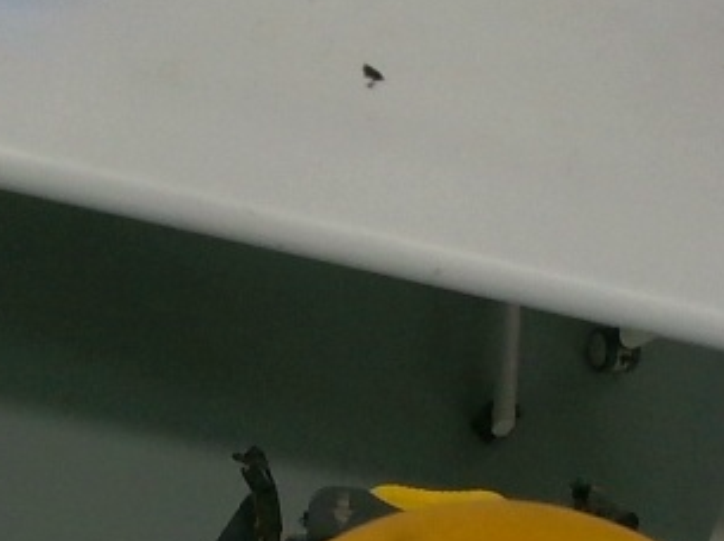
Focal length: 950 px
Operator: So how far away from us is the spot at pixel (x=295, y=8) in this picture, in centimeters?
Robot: About 42.5 centimeters
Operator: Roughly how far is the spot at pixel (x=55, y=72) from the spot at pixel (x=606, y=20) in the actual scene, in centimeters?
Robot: About 26.4 centimeters
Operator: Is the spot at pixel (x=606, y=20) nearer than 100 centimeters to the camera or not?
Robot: Yes
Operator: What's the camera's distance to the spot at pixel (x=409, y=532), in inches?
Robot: About 2.9 inches
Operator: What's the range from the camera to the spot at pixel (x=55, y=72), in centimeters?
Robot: About 37.2 centimeters
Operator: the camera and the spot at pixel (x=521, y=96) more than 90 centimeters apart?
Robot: No
